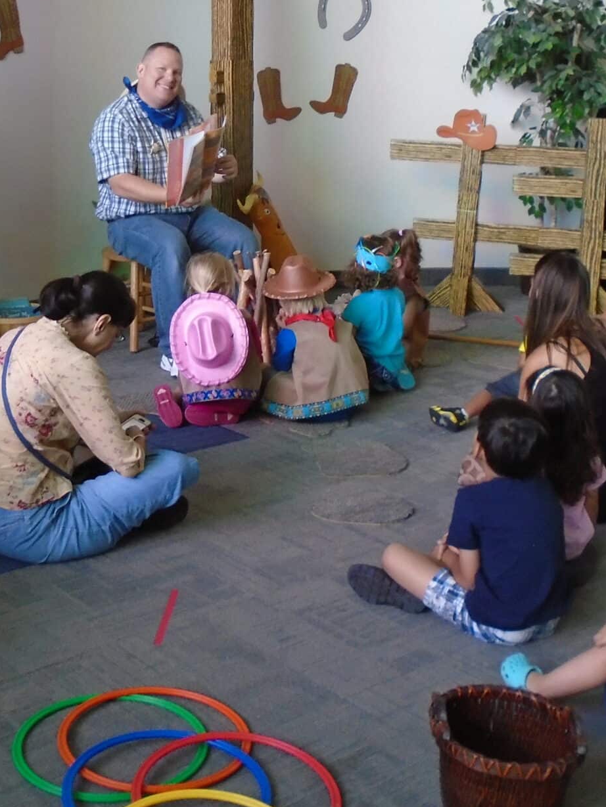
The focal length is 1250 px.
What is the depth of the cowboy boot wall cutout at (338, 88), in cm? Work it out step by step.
Edge pixels: (354, 66), (319, 114)
Real size ≈ 36.3 cm
Size in pixels = √((354 - 319)² + (114 - 66)²) = 59 px
Depth = focal length × real size / size in pixels = 1250 × 36.3 / 59 = 769.1 cm
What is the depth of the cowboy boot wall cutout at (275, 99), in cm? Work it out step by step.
Edge pixels: (273, 67), (283, 120)
Real size ≈ 32.8 cm
Size in pixels = √((283 - 273)² + (120 - 67)²) = 54 px
Depth = focal length × real size / size in pixels = 1250 × 32.8 / 54 = 759.3 cm
